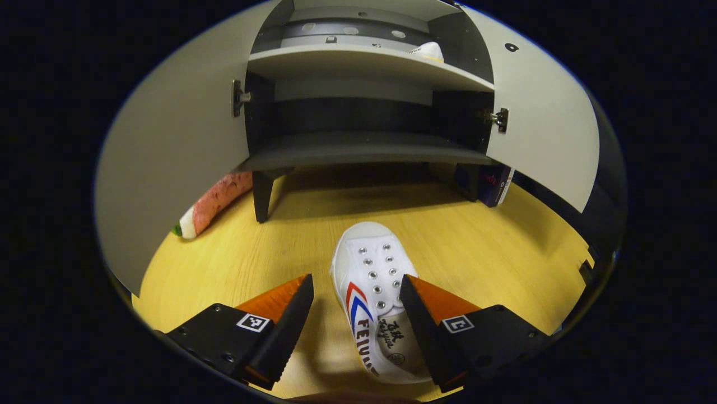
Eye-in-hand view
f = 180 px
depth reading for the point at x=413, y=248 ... 0.26 m
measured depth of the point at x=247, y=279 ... 0.18 m
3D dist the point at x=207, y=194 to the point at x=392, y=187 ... 0.40 m
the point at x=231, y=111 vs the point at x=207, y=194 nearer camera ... The point at x=231, y=111
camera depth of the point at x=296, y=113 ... 0.38 m
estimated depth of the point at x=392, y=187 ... 0.42 m
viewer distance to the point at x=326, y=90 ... 0.36 m
